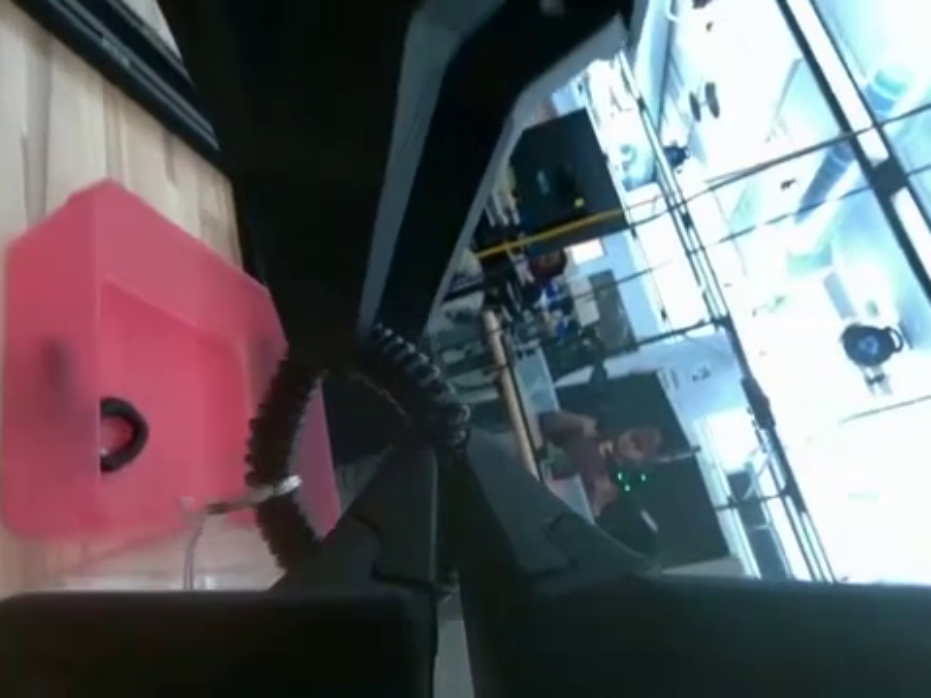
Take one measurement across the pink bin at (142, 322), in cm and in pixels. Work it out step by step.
Real size: about 19.6 cm
Edge pixels: (137, 539), (149, 208)
Apparent size = sqrt((149 - 137)^2 + (539 - 208)^2) = 331 px
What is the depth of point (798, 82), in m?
3.427
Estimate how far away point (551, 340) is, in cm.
356.6
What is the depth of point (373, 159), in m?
0.088
